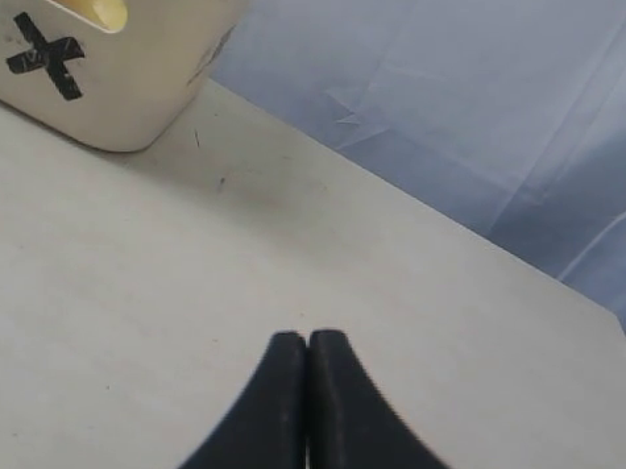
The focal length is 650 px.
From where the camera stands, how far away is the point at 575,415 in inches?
20.54

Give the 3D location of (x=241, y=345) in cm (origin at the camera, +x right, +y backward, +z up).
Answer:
(-4.3, -39.4, -6.7)

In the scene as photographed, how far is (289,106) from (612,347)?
451 mm

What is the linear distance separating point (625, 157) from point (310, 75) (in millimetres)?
374

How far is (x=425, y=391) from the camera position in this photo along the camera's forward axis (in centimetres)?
45.0

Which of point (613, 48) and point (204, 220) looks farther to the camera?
point (613, 48)

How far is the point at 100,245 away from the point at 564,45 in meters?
0.54

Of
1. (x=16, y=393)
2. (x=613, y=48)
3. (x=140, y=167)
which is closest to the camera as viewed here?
(x=16, y=393)

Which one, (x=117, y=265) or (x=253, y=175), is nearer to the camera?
(x=117, y=265)

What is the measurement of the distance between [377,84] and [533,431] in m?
0.44

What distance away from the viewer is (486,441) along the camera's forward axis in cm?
44.1

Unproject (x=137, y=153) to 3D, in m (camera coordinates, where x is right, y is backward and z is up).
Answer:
(-0.135, -0.498, 0.063)

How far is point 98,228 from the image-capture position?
411mm

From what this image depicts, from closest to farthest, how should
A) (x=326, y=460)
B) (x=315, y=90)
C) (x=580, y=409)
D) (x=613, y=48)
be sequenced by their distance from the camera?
(x=326, y=460)
(x=580, y=409)
(x=613, y=48)
(x=315, y=90)

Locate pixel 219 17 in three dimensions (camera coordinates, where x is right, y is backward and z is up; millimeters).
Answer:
(-65, -448, 152)

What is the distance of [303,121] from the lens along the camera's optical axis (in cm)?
81.4

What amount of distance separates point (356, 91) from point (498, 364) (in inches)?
15.34

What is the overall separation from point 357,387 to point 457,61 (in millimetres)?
696

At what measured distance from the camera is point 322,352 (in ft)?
0.35

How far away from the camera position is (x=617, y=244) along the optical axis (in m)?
0.79

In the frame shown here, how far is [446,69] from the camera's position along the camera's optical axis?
0.74 meters

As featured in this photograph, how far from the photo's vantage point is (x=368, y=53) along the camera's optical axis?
0.76m
